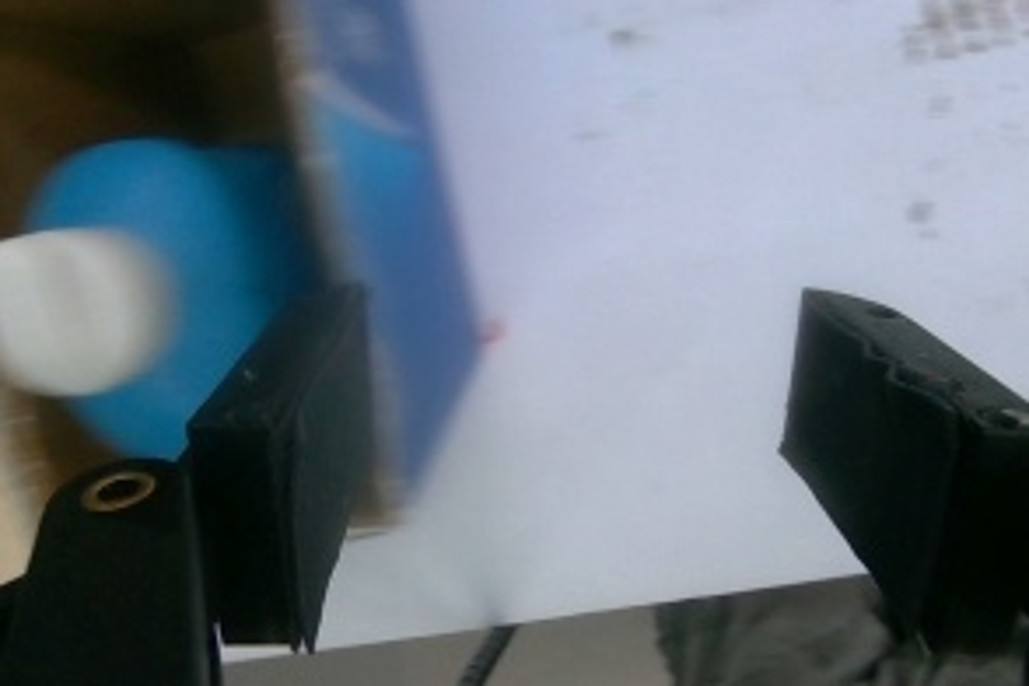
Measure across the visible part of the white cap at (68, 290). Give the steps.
True span ≈ 3.2 cm
Edges: (68, 229), (68, 393)
Apparent span = 393 - 229 = 164 px
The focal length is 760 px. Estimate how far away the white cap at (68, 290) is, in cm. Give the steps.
Distance from the camera = focal length × true span / apparent span = 760 × 3.2 / 164 = 14.8 cm
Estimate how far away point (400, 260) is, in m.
0.221
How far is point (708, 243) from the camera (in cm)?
32.6
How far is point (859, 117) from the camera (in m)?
0.311
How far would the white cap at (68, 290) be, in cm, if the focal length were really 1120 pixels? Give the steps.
Distance from the camera = focal length × true span / apparent span = 1120 × 3.2 / 164 = 21.9 cm
